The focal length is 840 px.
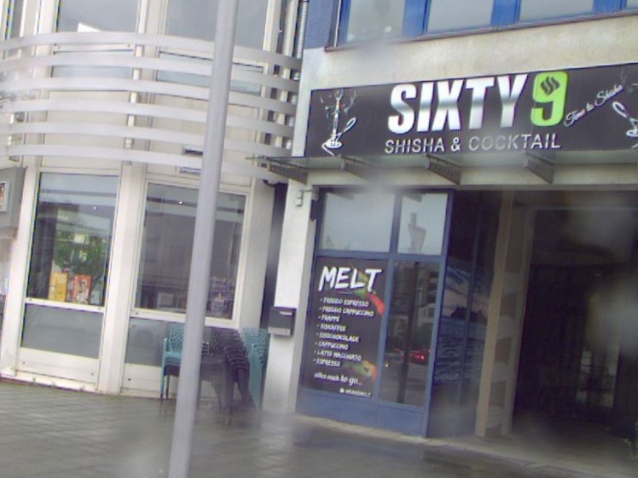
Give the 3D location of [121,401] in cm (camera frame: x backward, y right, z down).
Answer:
(-1173, -284, 225)

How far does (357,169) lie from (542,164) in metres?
2.10

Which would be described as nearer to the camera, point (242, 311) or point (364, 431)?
point (364, 431)

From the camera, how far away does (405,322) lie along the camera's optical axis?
1109 centimetres

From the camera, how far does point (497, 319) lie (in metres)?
12.3

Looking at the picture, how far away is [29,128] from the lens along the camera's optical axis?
12.2 meters

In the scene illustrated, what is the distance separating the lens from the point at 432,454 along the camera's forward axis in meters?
9.62

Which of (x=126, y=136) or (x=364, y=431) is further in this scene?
(x=126, y=136)

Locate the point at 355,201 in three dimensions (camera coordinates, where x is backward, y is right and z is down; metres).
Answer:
(-11.74, 0.45, -0.48)

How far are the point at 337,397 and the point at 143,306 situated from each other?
310 cm

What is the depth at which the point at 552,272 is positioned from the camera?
73.9 feet

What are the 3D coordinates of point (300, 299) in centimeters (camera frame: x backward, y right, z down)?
(-1177, -28, 80)

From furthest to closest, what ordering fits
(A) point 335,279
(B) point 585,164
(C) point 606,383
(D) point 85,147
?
(C) point 606,383 → (D) point 85,147 → (A) point 335,279 → (B) point 585,164

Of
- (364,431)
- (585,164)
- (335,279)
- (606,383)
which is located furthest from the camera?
(606,383)

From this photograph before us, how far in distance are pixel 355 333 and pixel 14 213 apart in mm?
5520

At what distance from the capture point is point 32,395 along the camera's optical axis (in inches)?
450

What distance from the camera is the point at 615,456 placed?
11973 millimetres

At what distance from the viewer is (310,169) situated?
11888 mm

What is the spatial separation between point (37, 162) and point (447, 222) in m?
6.22

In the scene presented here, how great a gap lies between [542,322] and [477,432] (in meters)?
14.6

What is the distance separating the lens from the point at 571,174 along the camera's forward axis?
1023 centimetres

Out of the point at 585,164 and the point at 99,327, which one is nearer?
the point at 585,164

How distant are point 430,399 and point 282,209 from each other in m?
3.78
